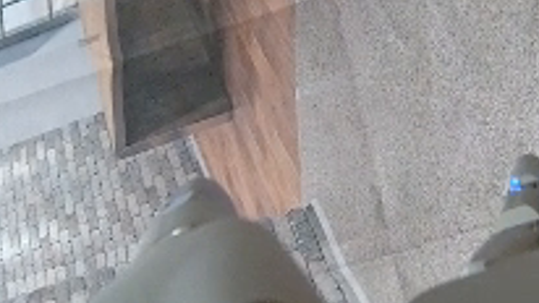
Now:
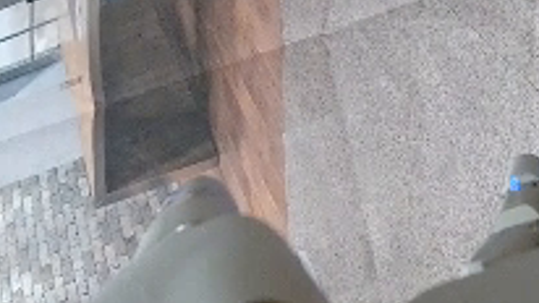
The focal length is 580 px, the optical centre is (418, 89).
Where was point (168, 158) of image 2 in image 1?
[185, 112]
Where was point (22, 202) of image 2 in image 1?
[46, 154]
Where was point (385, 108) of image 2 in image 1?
[393, 64]
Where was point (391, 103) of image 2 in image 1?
[398, 59]
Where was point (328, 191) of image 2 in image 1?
[338, 144]
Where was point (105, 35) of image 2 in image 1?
out of view
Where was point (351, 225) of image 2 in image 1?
[361, 176]
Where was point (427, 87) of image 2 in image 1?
[434, 44]
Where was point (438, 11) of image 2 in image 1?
out of view
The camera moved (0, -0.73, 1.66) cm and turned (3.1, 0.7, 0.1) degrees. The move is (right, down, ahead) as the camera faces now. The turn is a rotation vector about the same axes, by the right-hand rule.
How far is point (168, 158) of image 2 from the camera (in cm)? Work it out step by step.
In image 1: (185, 112)
Lens distortion: small, but non-square pixels can throw off triangulation
Depth ~ 51.4 cm
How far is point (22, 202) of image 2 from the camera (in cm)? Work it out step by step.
In image 1: (46, 154)
Lens distortion: small, but non-square pixels can throw off triangulation
Depth ~ 53.5 cm
